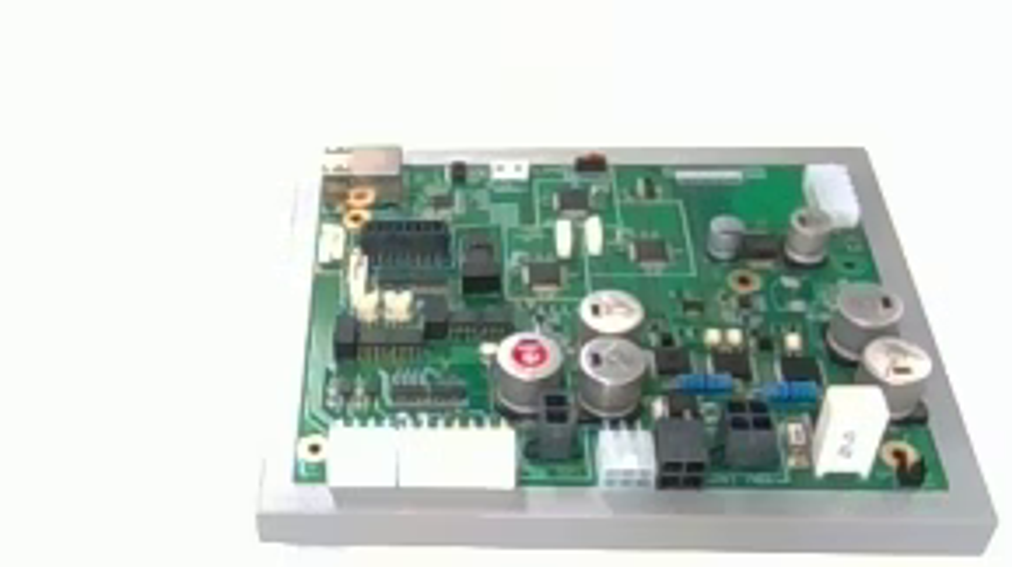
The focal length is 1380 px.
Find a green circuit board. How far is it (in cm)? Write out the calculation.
Pixel: (404, 288)
Opposite edges: (309, 315), (830, 325)
Apparent size = √((830 − 309)² + (325 − 315)²) = 521 px
Physical size ≈ 16.2 cm
Depth = focal length × physical size / apparent size = 1380 × 16.2 / 521 = 42.9 cm
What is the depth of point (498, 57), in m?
0.795
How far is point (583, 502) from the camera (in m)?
0.377
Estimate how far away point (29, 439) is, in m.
0.604
